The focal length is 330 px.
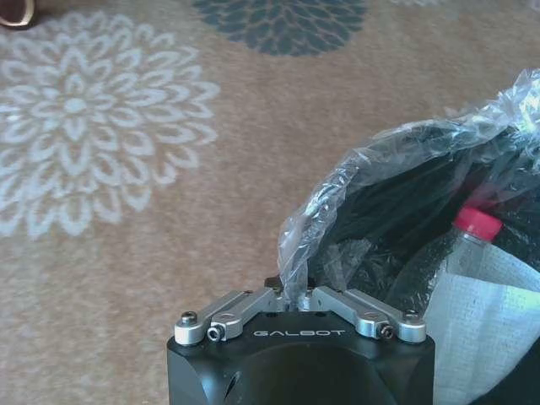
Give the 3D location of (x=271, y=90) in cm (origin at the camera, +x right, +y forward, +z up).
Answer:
(0.0, 58.2, 20.5)

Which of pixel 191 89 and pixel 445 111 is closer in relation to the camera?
pixel 191 89

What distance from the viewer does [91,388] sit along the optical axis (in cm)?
36.3

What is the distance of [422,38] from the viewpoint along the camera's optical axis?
0.69 metres

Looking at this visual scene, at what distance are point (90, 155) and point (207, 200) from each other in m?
0.19

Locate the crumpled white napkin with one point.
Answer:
[485,328]

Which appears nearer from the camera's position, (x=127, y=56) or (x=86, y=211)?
(x=86, y=211)

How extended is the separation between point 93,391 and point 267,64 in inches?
22.01

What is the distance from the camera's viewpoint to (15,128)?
0.49 metres

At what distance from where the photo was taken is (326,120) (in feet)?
1.87

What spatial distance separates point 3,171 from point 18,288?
0.574 feet

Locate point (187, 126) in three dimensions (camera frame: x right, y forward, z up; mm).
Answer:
(-133, 528, 128)

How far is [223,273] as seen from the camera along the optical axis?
435 millimetres

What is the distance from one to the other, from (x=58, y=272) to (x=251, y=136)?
1.078 ft

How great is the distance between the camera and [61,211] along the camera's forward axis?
44.5 cm

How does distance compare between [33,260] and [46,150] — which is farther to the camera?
[46,150]

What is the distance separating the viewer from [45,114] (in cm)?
50.8

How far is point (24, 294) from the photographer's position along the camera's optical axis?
1.296 feet
